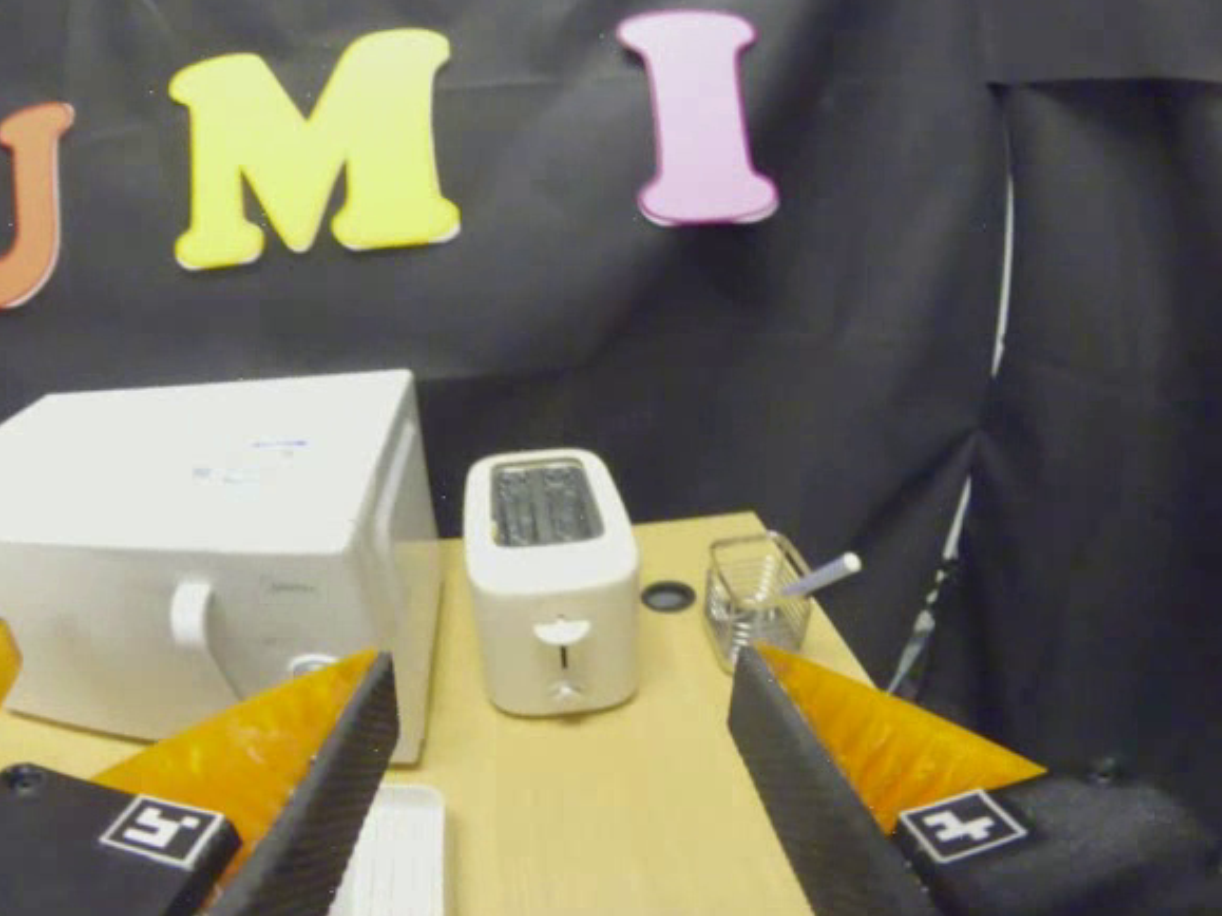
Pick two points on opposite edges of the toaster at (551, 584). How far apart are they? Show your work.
True size ≈ 12.2 cm
Endpoints: (469, 584), (640, 584)
Apparent size = 640 − 469 = 171 px
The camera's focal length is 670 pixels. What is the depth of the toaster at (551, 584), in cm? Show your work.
Depth = focal length × true size ÷ apparent size = 670 × 12.2 ÷ 171 = 47.8 cm
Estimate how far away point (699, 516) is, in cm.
89.5
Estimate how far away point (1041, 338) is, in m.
0.698
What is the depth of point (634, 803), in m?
0.399
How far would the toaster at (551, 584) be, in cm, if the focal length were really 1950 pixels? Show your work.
Depth = focal length × true size ÷ apparent size = 1950 × 12.2 ÷ 171 = 139.1 cm
